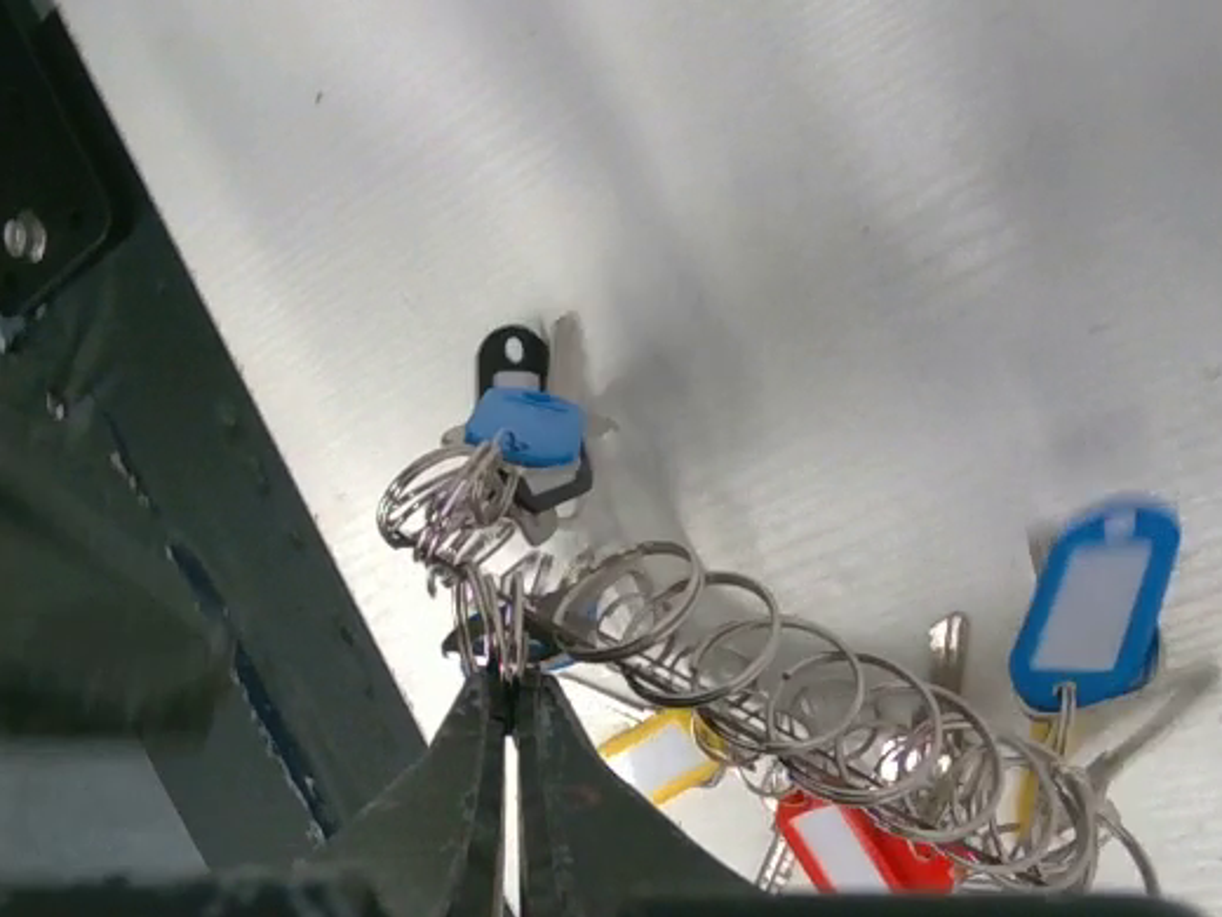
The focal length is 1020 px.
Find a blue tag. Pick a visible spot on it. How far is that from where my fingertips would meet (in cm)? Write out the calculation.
Where the fingertips would meet: at (514, 694), depth ≈ 14.9 cm
Blue tag: at (1084, 647), depth ≈ 21.6 cm
Forward = object depth - fingertip depth = 21.6 - 14.9 = 6.7 cm
Right of the fingertips ≈ 12.2 cm
Down from the fingertips ≈ -0.2 cm
Straight-line distance = √(forward² + right² + down²) = √(6.7² + 12.2² + (-0.2)²) = 13.9 cm
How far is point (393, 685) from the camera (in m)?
0.323
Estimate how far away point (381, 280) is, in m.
0.278
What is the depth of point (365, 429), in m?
0.295
